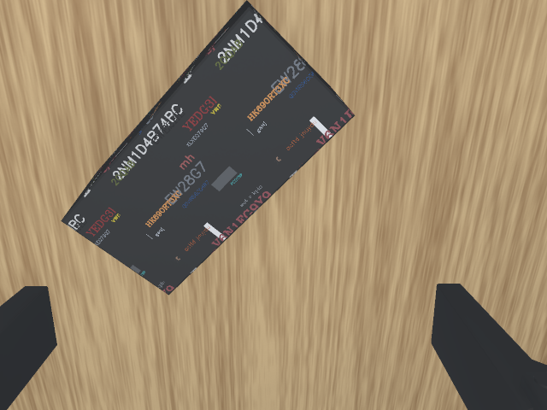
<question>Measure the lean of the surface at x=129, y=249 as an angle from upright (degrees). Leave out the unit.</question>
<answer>90</answer>
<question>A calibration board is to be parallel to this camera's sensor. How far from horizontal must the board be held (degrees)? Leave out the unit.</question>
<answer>26</answer>
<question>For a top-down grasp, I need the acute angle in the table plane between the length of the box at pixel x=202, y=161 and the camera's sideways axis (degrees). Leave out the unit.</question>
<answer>46</answer>
